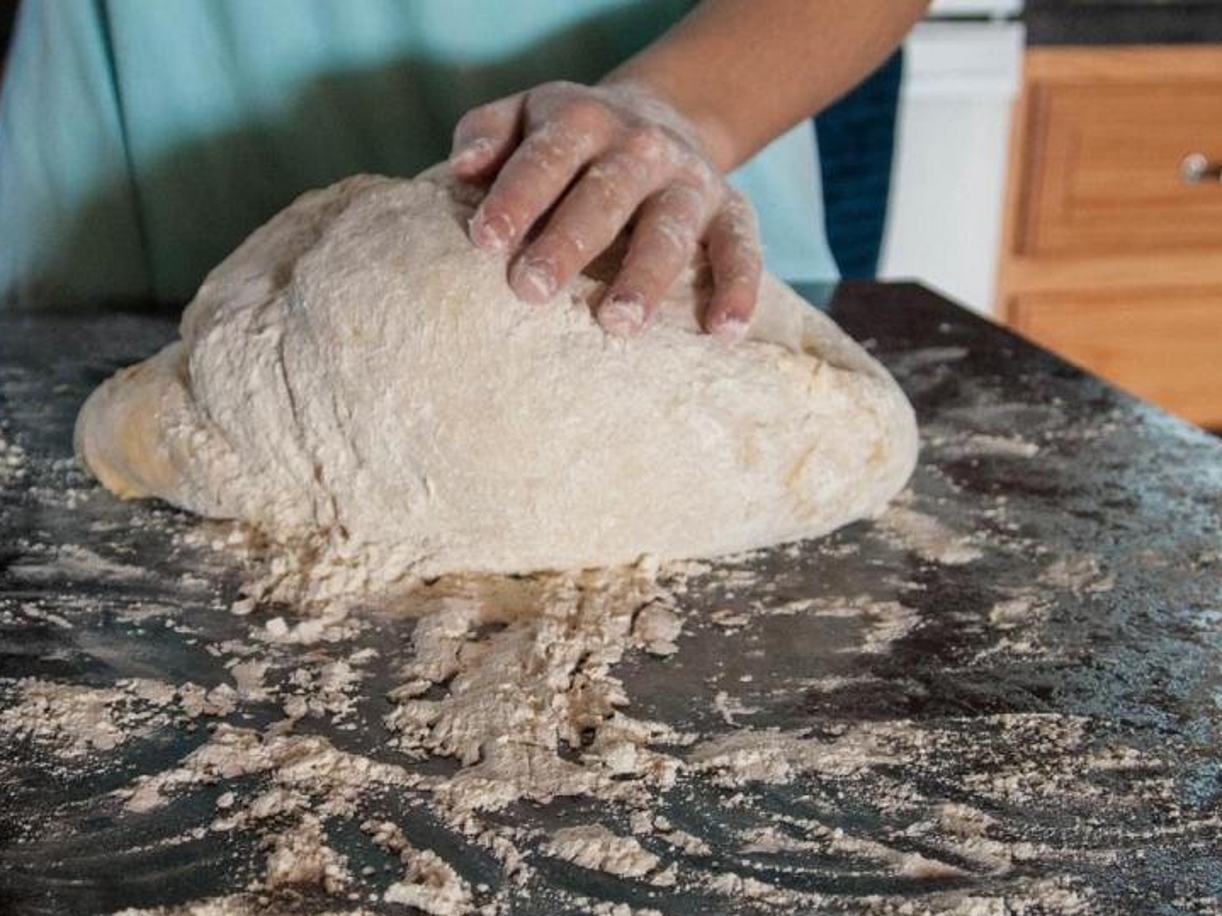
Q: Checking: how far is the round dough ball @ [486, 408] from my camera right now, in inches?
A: approximately 33 inches
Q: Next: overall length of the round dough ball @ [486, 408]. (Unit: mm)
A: approximately 291 millimeters
